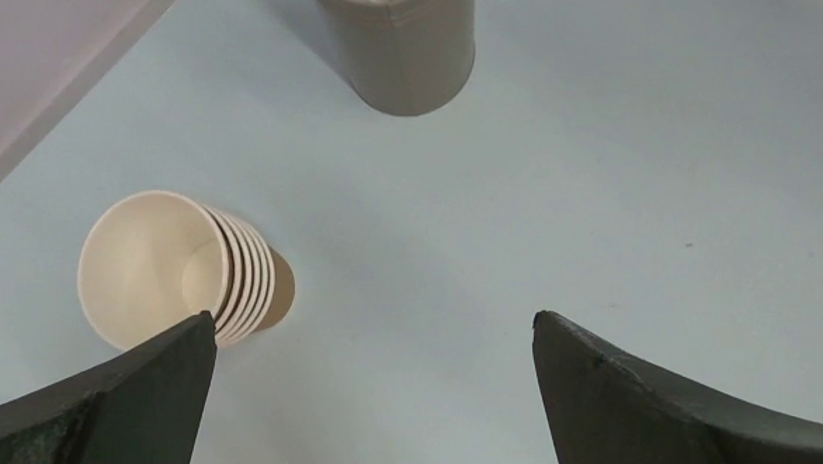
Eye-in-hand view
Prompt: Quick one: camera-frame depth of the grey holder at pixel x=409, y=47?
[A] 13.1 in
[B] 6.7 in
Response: A

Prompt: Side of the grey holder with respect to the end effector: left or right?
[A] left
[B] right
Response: B

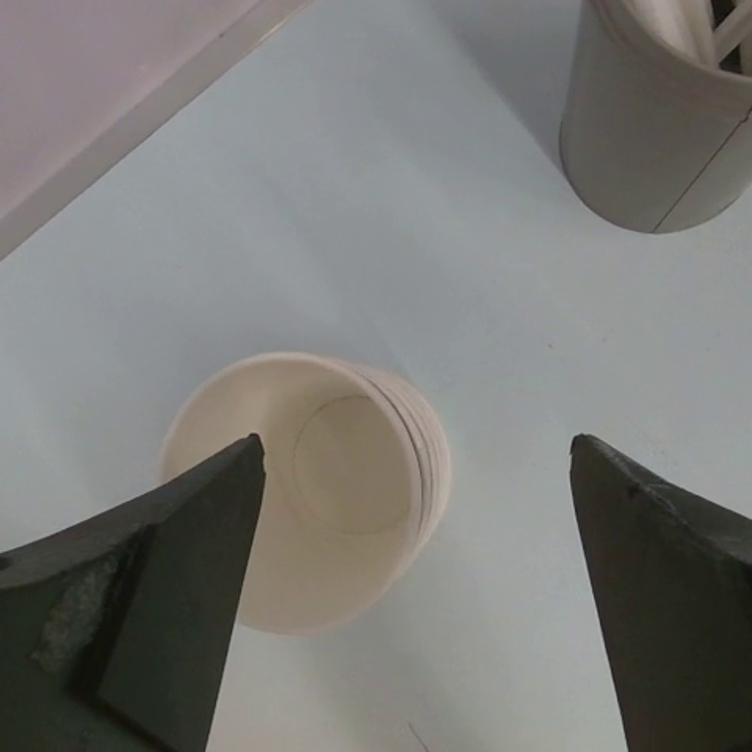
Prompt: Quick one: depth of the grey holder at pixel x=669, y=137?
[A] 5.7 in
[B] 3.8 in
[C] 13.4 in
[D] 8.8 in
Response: D

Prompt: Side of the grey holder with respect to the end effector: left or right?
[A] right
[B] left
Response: A

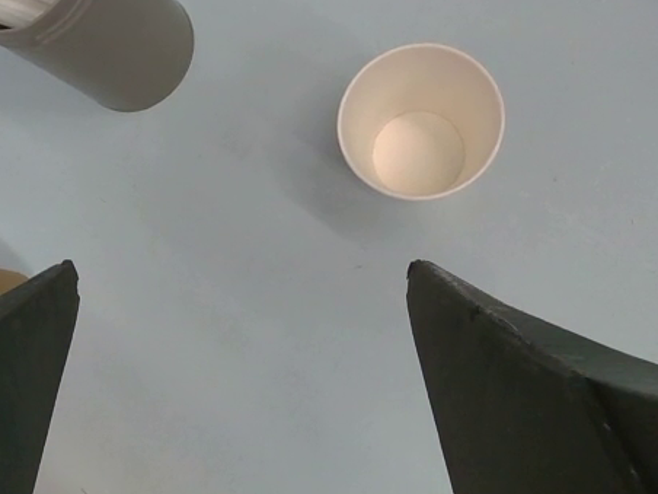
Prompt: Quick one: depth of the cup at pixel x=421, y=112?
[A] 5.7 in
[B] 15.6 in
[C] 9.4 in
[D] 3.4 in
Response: B

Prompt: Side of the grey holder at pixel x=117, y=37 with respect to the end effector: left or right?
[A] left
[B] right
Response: A

